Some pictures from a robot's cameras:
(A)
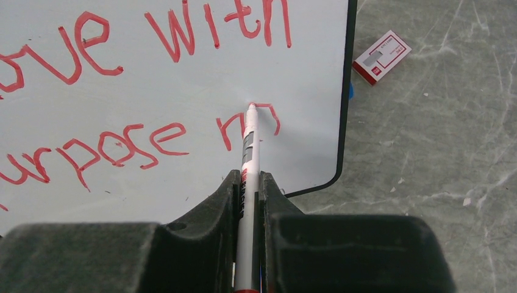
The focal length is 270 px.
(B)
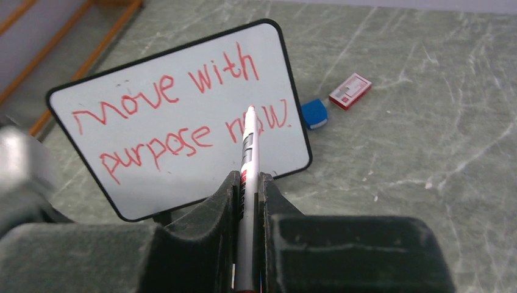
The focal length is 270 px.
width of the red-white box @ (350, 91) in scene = 39 millimetres
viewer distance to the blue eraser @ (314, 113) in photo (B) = 437 millimetres
